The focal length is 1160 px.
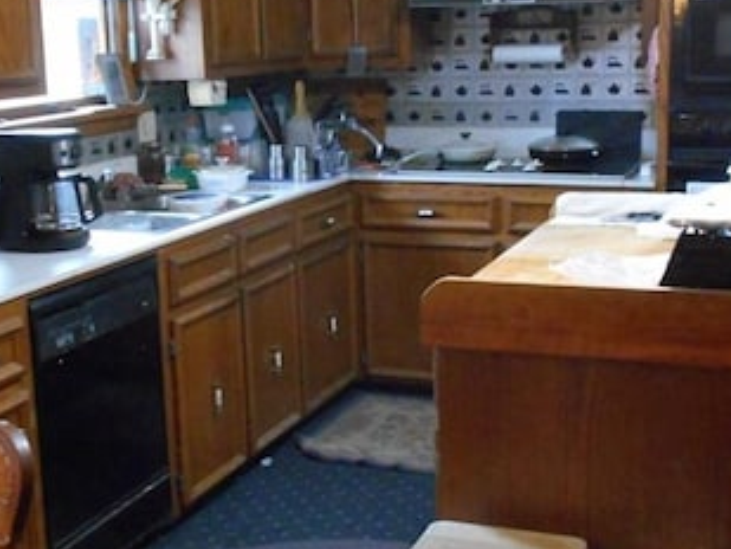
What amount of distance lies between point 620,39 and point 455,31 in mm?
703

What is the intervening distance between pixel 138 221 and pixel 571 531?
1.94 metres

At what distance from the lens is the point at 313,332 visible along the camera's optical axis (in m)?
4.35

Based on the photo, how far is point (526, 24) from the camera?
4.85 meters

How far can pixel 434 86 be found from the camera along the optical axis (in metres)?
5.07

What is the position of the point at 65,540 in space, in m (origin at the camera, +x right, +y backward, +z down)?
(-0.77, -2.93, 0.68)

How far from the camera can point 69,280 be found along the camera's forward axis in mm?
2884

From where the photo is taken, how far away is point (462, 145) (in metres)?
5.02

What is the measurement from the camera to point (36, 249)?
313 centimetres

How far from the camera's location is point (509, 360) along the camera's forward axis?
2.13 metres

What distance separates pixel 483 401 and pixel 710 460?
410 millimetres

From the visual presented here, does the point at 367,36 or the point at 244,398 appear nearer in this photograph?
the point at 244,398

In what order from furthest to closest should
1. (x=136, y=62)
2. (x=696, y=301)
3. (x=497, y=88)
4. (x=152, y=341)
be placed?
(x=497, y=88) → (x=136, y=62) → (x=152, y=341) → (x=696, y=301)

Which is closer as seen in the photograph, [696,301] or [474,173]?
[696,301]

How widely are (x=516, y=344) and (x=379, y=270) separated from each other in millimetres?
2570

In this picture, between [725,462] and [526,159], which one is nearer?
[725,462]

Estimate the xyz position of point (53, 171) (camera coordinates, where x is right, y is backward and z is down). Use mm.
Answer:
(-849, -3111, -279)

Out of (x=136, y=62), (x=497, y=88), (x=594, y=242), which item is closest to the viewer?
(x=594, y=242)

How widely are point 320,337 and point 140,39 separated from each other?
1.29m

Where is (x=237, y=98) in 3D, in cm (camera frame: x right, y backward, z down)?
(-53, -478, -73)

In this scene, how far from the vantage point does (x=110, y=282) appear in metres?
3.05

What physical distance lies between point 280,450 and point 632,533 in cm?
210

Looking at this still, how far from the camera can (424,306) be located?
2.11m
